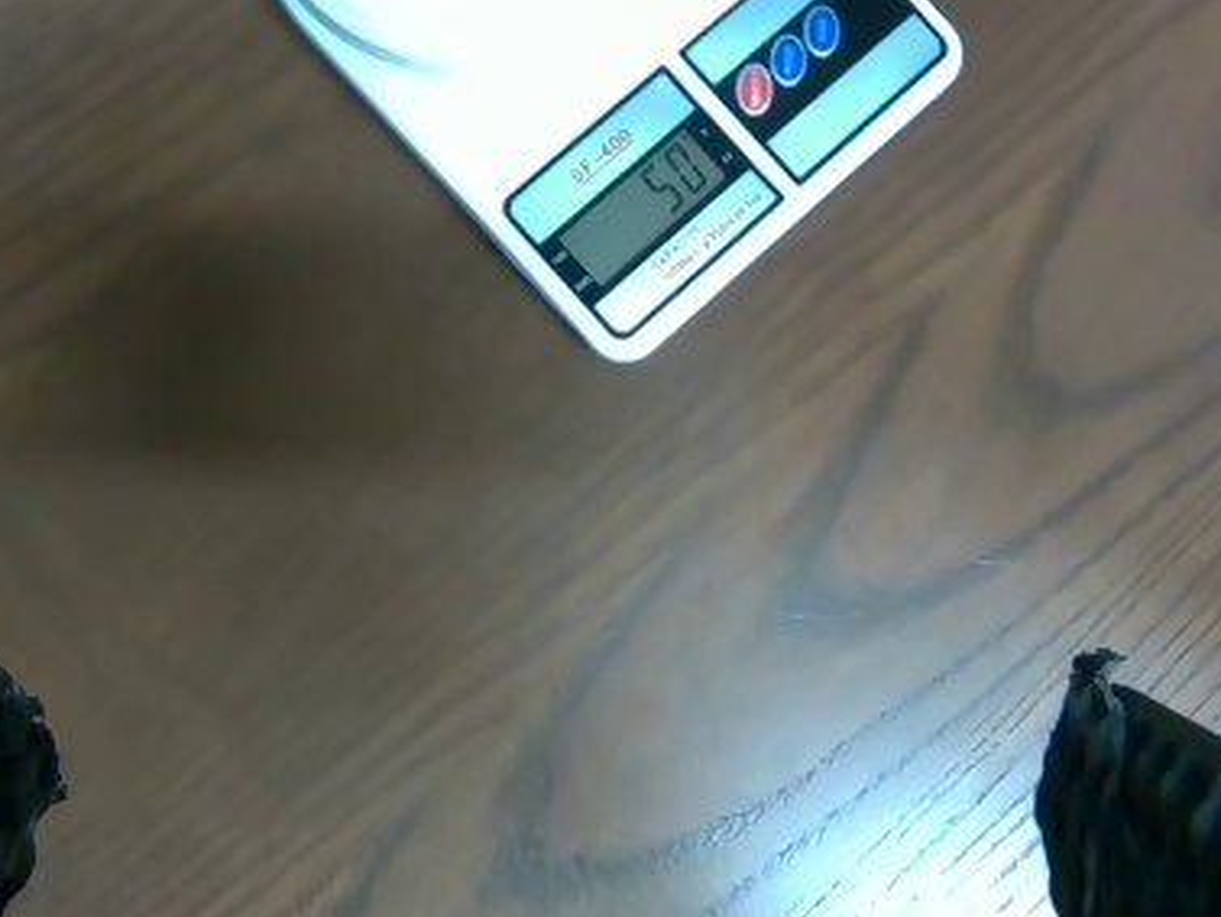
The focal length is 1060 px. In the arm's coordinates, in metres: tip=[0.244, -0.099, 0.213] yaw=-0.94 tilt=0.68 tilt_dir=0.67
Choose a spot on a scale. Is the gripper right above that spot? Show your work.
Scale: pixel (642, 82)
Where the gripper would land: (576, 650)
Gap right in the image ≈ 0.020 m
Gap up in the image ≈ 0.168 m
Image right, in the arm's axes = (cos(yaw), sin(yaw)) = (cos(-0.94), sin(-0.94)) = (0.590, -0.808)
Image up, in the arm's axes = (-sin(yaw), cos(yaw)) = (0.808, 0.590)
Move = gap right · image right + gap up · image up = 0.020 · (0.590, -0.808) + 0.168 · (0.808, 0.590) = (0.148, 0.083) m
New position = tip + move = (0.244, -0.099) + (0.148, 0.083) = (0.392, -0.016) m
Length of the move = √(0.148² + 0.083²) = 0.170 m
Lined up (within 0.02 m)? 0.170 ≥ 0.02, so no
